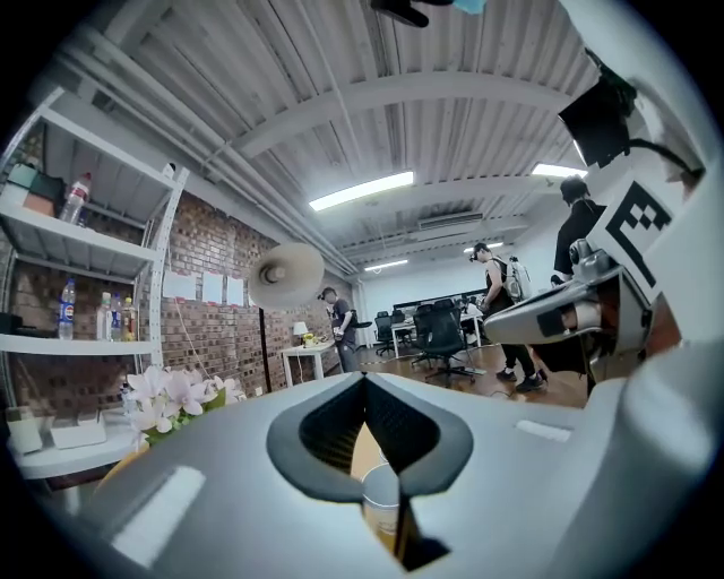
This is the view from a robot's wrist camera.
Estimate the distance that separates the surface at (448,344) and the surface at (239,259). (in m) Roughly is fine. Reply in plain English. Somewhere around 2.8 m.
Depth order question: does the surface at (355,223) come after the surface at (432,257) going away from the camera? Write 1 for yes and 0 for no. 0
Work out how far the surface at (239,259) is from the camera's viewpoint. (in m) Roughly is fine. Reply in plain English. It's roughly 1.7 m from the lens.
